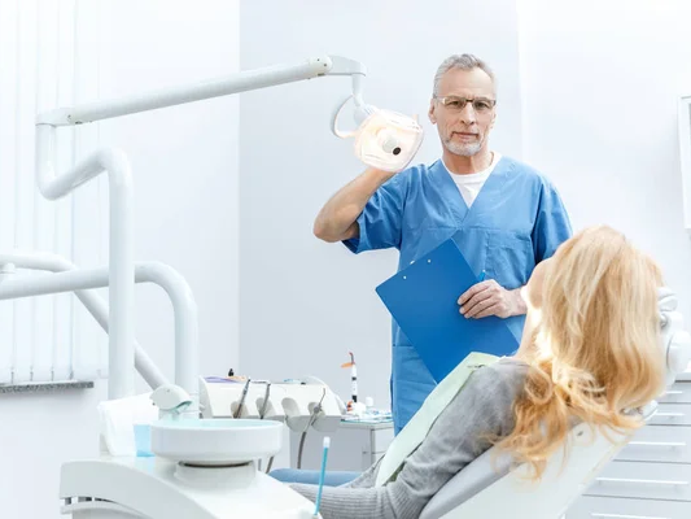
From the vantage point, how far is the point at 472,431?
1.21m

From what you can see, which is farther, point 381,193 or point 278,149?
point 278,149

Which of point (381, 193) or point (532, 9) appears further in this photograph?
point (532, 9)

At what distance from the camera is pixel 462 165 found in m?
2.08

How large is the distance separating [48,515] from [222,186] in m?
1.65

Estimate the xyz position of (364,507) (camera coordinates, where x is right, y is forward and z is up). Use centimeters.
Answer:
(3, 125, -36)

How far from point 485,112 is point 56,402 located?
195 centimetres

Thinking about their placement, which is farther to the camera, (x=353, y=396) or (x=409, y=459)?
(x=353, y=396)

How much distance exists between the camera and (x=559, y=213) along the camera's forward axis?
6.75 ft

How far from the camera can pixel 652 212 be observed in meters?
3.45

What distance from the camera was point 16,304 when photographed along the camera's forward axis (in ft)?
9.65

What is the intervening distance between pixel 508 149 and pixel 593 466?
8.13 ft

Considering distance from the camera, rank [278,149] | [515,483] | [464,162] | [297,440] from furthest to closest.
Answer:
[278,149] → [297,440] → [464,162] → [515,483]

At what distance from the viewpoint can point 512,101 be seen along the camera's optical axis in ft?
11.9

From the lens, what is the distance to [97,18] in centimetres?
337

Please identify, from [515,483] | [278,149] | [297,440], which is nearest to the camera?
[515,483]

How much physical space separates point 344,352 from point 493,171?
1785mm

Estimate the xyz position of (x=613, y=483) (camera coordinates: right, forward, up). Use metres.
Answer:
(0.92, 2.97, -0.77)

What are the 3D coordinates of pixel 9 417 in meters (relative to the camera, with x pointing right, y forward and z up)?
(-1.14, 2.91, -0.53)

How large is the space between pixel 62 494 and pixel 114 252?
0.43 metres

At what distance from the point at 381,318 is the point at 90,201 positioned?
1.27 meters

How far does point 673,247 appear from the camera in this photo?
341 cm

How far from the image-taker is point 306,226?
12.8 feet
